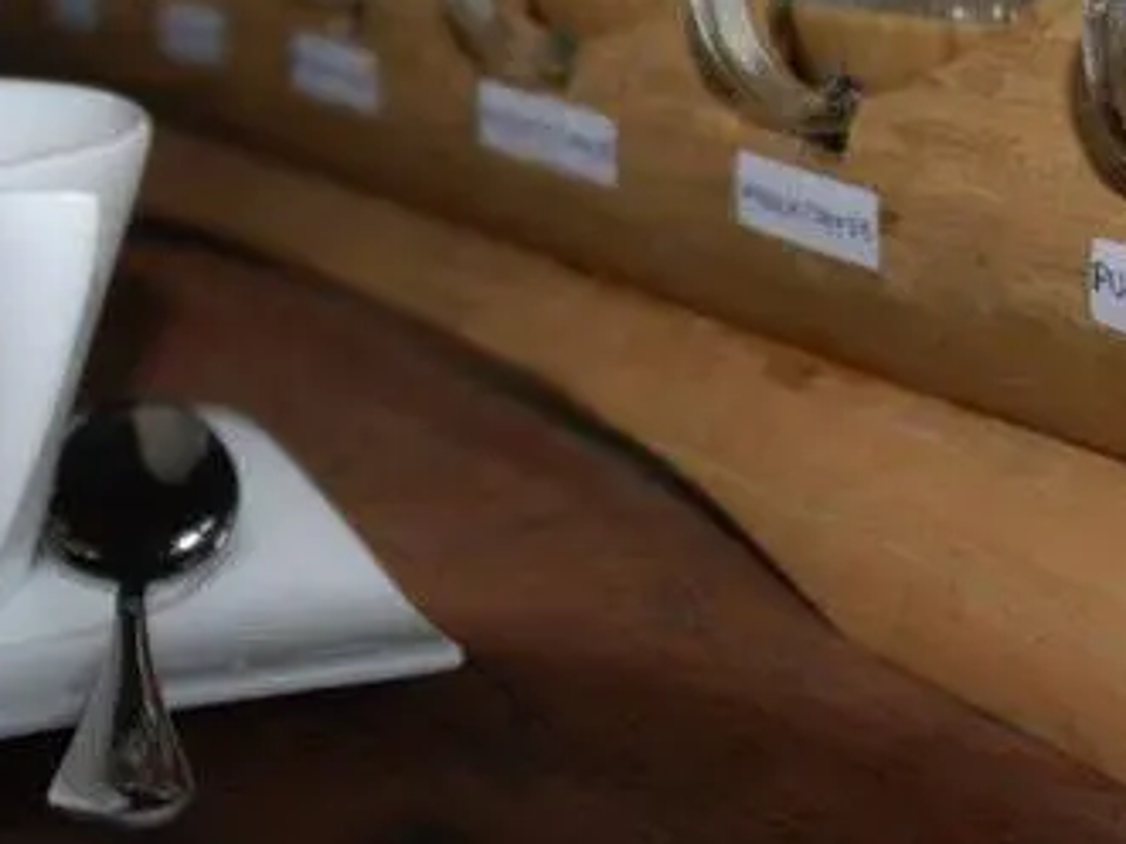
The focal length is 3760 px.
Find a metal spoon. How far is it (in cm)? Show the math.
Pixel: (134, 542)
Endpoints: (120, 821), (147, 403)
Size in the image = √((147 − 120)² + (821 − 403)²) = 419 px
True size ≈ 6.8 cm
Distance from the camera = focal length × true size ÷ size in the image = 3760 × 6.8 ÷ 419 = 61.0 cm
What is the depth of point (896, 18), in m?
0.633
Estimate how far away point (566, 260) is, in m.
0.741
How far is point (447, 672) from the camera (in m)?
0.589
